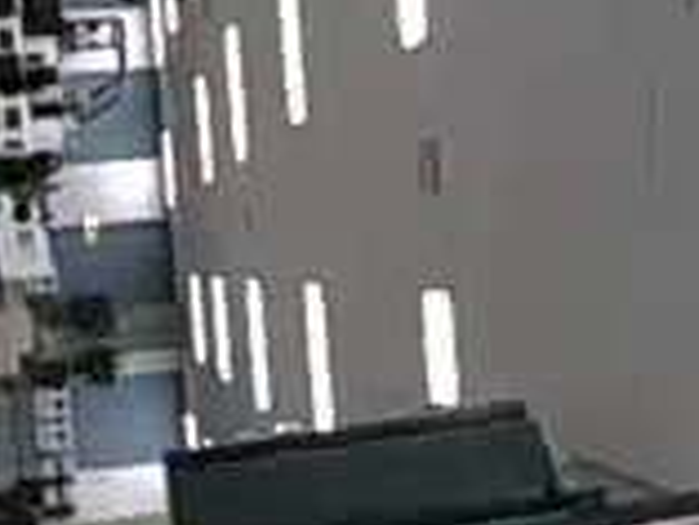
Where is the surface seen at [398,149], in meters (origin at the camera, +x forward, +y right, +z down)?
(4.720, 0.214, -0.548)

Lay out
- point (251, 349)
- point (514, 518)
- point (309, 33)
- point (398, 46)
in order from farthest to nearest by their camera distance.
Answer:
point (251, 349)
point (309, 33)
point (398, 46)
point (514, 518)

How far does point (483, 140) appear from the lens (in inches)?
151.20

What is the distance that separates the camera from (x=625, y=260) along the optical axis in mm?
3005

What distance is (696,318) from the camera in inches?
106.96

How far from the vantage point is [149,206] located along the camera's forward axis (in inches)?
424.24

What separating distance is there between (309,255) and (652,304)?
3.85 metres

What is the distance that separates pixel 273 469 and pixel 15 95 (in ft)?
24.48

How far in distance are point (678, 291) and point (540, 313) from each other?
2.630ft

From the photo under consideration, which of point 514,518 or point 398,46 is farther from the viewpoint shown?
point 398,46

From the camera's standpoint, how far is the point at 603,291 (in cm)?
314.5

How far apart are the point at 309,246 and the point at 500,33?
3.12 meters

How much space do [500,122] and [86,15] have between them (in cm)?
787.3

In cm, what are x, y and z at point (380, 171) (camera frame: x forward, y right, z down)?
(503.1, 13.7, -47.1)

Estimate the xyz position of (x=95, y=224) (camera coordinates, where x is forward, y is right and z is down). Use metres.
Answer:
(10.627, -2.891, -0.429)

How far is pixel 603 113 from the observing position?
3049 mm

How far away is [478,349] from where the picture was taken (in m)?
4.09

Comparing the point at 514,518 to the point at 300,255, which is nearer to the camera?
the point at 514,518

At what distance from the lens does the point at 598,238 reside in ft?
10.29

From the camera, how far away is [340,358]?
19.958 feet

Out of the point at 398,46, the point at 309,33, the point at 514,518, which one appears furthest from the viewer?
the point at 309,33

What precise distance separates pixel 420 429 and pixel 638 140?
4.763 ft

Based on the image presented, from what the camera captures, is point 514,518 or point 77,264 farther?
point 77,264
